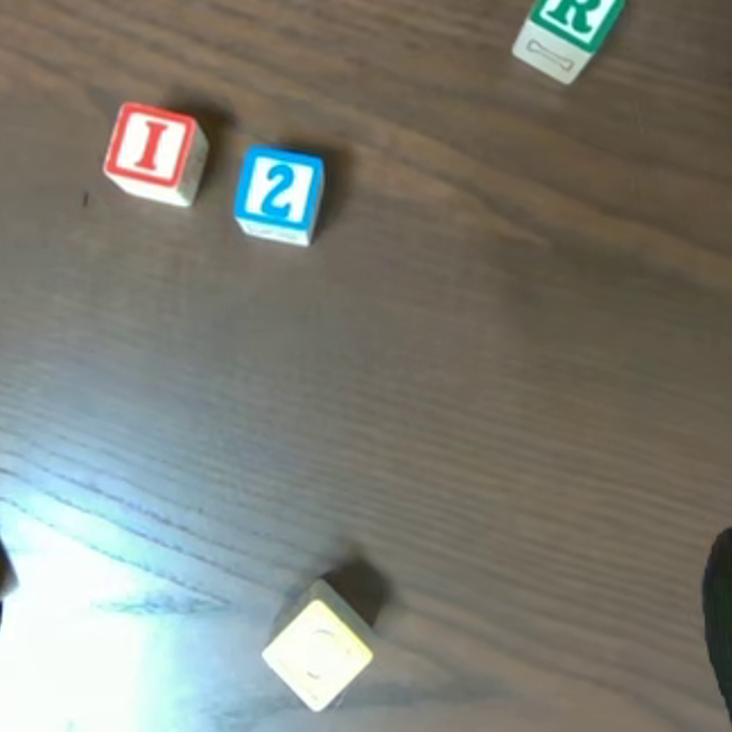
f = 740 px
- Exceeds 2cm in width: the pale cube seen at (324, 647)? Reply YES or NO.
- YES
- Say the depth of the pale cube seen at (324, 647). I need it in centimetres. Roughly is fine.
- Depth: 27cm.
